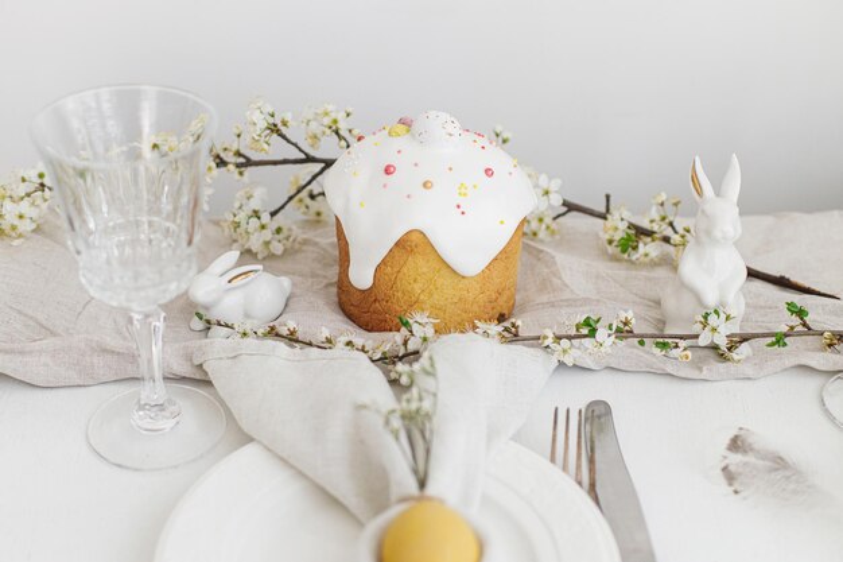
The white ceramic bunny figurine at pixel (709, 256) or the crystal wine glass at pixel (135, 248): which one's larger? Answer in a sentence. -> When sizing up the white ceramic bunny figurine at pixel (709, 256) and the crystal wine glass at pixel (135, 248), the larger one is the crystal wine glass.
What's the 3D distance the white folded napkin at pixel (358, 434) to the white ceramic bunny figurine at pixel (709, 256)? Roughly is fine. Answer in a sentence. -> As the crow flies, the white folded napkin at pixel (358, 434) to the white ceramic bunny figurine at pixel (709, 256) is 9 inches.
Could a parallel gripper set to 1.8 inches close around the silver fork? -> Yes
